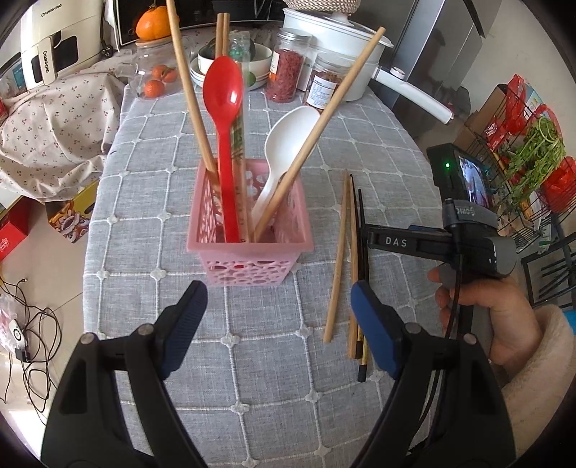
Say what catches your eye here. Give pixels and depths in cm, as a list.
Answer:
- white spoon (284, 140): 14.5 cm
- long handle (414, 93): 34.7 cm
- pink perforated basket (248, 248): 13.0 cm
- red spoon (223, 93): 12.1 cm

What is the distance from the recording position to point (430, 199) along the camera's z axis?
32.1 cm

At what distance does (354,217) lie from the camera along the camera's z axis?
268 mm

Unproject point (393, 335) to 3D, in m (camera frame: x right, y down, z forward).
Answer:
(0.044, 0.042, 0.069)

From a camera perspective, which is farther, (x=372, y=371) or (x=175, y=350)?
(x=372, y=371)

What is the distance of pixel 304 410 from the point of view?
0.156 metres

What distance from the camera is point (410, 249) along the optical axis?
159 millimetres

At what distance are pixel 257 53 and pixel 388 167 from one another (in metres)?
0.348

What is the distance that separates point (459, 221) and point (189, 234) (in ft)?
0.626

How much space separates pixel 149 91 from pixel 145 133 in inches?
4.79

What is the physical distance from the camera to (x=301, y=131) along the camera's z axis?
0.139 m

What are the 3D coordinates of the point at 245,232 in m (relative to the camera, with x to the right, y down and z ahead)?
(-0.026, 0.005, 0.178)

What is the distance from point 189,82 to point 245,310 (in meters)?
0.194

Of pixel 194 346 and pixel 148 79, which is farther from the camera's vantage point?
pixel 148 79

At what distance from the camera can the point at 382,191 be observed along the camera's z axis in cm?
30.7

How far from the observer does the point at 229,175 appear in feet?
0.487

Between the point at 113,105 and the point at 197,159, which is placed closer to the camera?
the point at 197,159

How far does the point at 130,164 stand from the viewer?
0.254 meters
